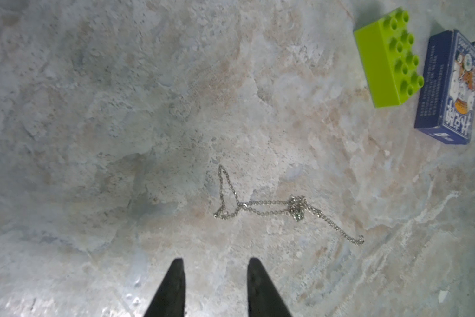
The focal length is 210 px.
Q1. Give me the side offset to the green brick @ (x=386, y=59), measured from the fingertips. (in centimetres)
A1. My estimate is 13.1 cm right.

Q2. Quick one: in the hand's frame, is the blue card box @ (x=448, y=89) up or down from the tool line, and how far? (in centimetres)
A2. You'd move 4.3 cm up.

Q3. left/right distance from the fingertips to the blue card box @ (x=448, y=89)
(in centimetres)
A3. Best guess: 21.5 cm right.

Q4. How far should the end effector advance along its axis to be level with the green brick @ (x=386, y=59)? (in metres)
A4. 0.111 m along the approach axis.

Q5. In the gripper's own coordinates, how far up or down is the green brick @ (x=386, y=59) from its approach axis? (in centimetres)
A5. Move the gripper 6.9 cm up.

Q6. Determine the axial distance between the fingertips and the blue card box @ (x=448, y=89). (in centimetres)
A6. Approximately 13.4 cm.

